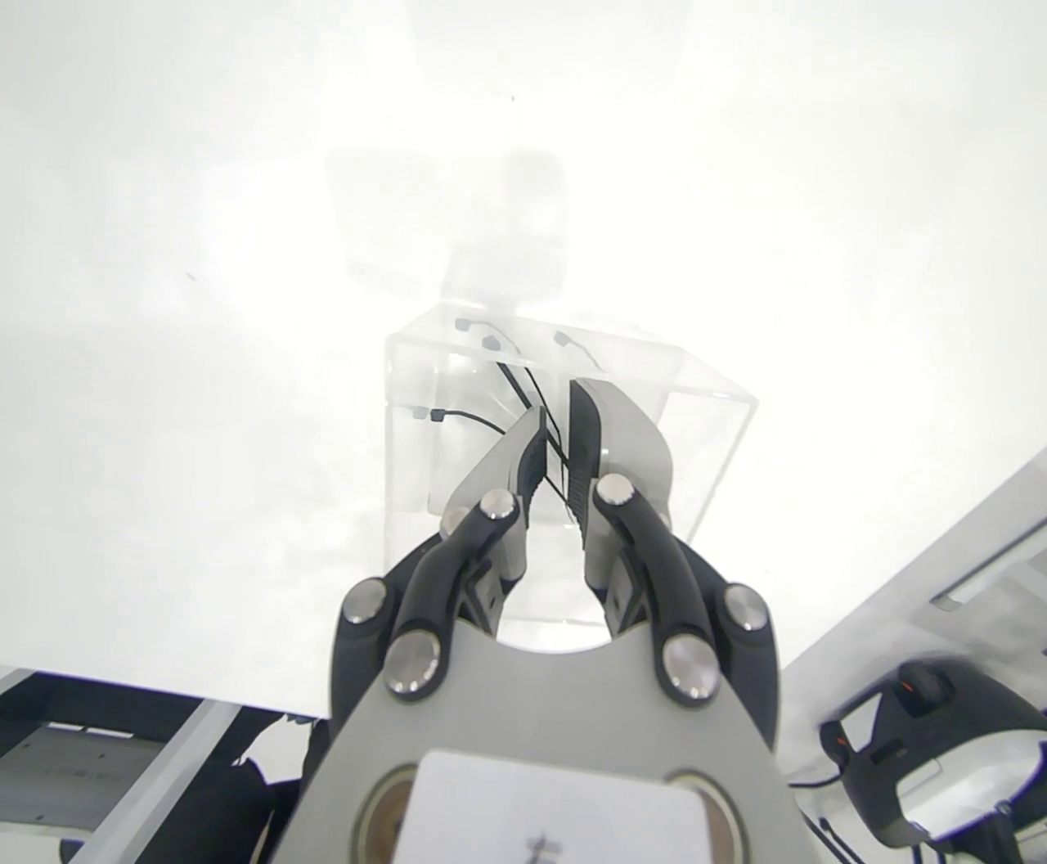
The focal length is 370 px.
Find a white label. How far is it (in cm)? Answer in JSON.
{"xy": [474, 808], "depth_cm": 4.3}
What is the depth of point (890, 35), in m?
0.10
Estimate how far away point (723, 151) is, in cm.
10.7
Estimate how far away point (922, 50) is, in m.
0.10
